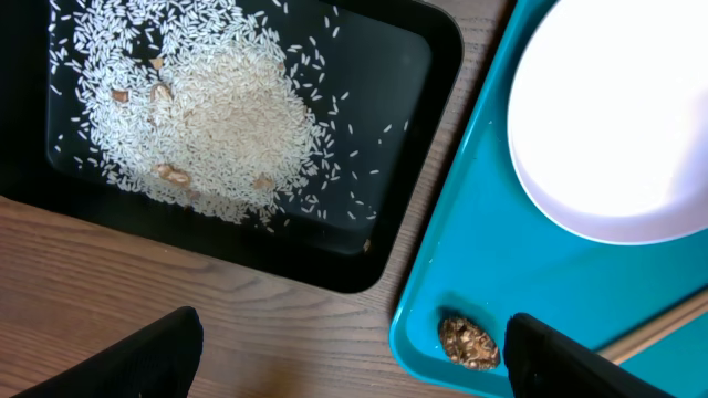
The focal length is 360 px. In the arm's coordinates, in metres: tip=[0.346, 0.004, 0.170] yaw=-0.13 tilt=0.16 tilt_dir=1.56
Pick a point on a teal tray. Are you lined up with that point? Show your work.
Teal tray: at (502, 265)
Where the gripper would land: (358, 176)
Offset right in the picture ≈ 0.114 m
Offset up in the picture ≈ -0.070 m
Picture right, in the arm's axes = (cos(yaw), sin(yaw)) = (cos(-0.13), sin(-0.13)) = (0.992, -0.130)
Picture up, in the arm's axes = (-sin(yaw), cos(yaw)) = (0.130, 0.992)
Move = offset right × picture right + offset up × picture up = 0.114 × (0.992, -0.130) + (-0.070) × (0.130, 0.992) = (0.104, -0.084) m
Goal = tip + move = (0.346, 0.004) + (0.104, -0.084) = (0.450, -0.080) m
Distance to move = √(0.104² + (-0.084)²) = 0.134 m
Lined up (within 0.02 m)? 0.134 ≥ 0.02, so no
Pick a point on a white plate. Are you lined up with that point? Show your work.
White plate: at (608, 100)
Where the gripper would land: (358, 176)
Offset right in the picture ≈ 0.165 m
Offset up in the picture ≈ 0.057 m
Picture right, in the arm's axes = (cos(yaw), sin(yaw)) = (cos(-0.13), sin(-0.13)) = (0.992, -0.130)
Picture up, in the arm's axes = (-sin(yaw), cos(yaw)) = (0.130, 0.992)
Move = offset right × picture right + offset up × picture up = 0.165 × (0.992, -0.130) + 0.057 × (0.130, 0.992) = (0.171, 0.035) m
Goal = tip + move = (0.346, 0.004) + (0.171, 0.035) = (0.517, 0.039) m
Distance to move = √(0.171² + 0.035²) = 0.175 m
Lined up (within 0.02 m)? 0.175 ≥ 0.02, so no
